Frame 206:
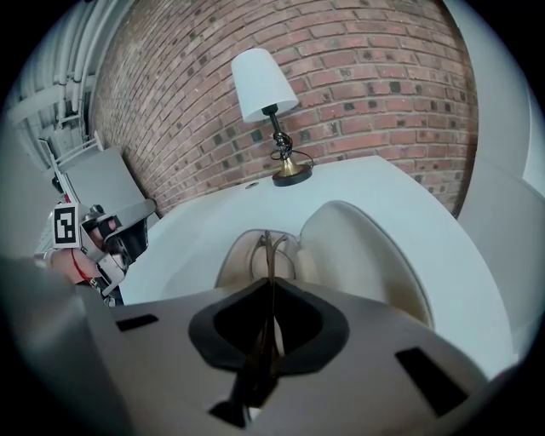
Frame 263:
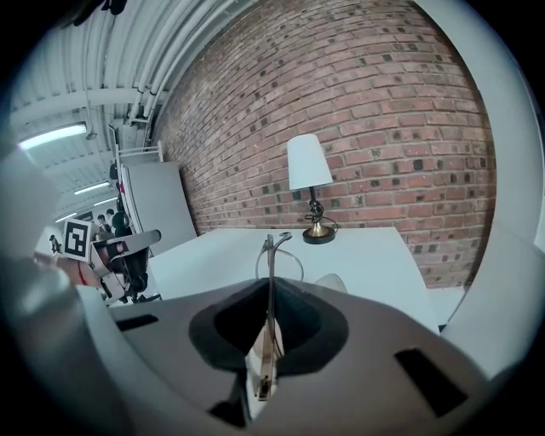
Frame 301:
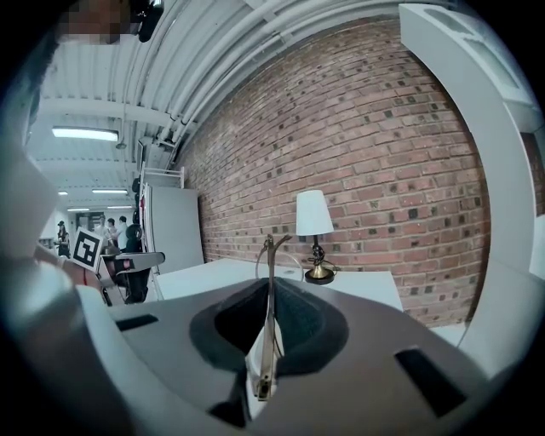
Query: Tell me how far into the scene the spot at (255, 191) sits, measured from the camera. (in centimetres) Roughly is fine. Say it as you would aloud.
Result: Eighty-six centimetres
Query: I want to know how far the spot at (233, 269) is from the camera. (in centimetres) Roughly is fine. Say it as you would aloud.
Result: Seventy-nine centimetres
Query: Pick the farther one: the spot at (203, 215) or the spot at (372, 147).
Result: The spot at (203, 215)
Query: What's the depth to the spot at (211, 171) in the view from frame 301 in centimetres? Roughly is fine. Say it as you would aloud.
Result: One hundred twenty-two centimetres
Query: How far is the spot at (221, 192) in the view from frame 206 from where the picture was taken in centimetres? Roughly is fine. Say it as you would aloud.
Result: Sixty-one centimetres
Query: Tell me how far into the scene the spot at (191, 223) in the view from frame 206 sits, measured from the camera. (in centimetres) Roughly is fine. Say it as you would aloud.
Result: Forty-three centimetres
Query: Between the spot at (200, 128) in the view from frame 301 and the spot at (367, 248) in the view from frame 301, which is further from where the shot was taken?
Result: The spot at (200, 128) in the view from frame 301
